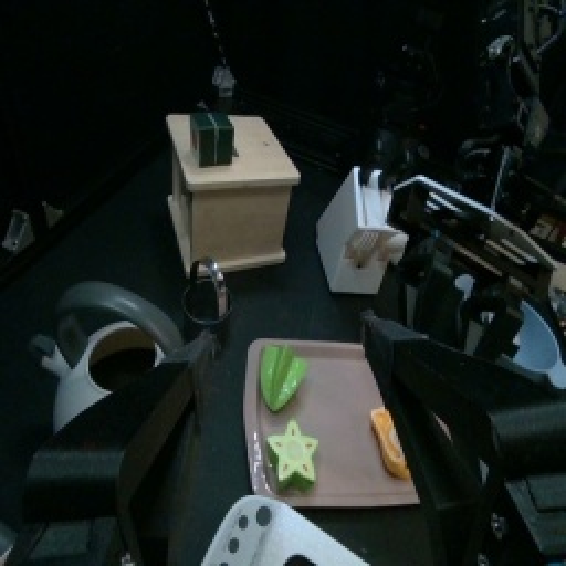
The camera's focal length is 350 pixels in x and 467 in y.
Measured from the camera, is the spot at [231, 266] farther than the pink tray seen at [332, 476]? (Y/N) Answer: Y
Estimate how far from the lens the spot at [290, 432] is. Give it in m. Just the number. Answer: 0.336
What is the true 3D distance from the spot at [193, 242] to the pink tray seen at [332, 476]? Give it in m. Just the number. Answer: 0.283
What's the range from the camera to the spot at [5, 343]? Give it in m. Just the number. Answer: 0.373
